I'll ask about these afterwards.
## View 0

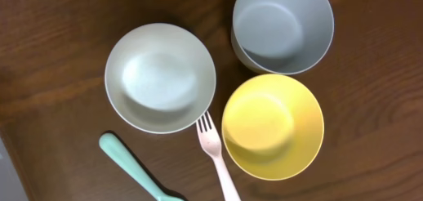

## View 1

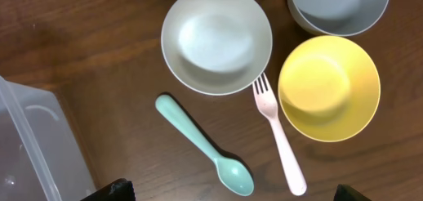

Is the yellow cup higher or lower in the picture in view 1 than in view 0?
Higher

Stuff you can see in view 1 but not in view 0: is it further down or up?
Down

